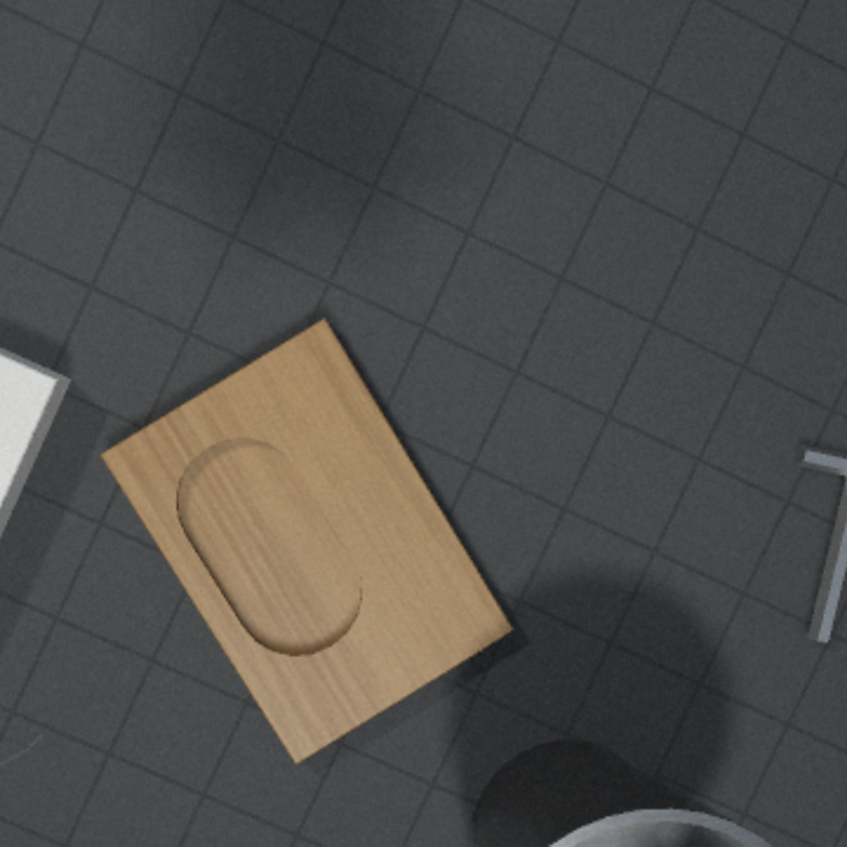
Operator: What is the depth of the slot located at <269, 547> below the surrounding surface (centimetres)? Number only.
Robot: 0.4
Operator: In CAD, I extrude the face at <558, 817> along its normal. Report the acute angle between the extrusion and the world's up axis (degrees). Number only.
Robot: 80
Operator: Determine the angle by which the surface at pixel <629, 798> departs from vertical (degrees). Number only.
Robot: 9
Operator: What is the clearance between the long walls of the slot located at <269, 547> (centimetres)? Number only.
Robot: 3.8
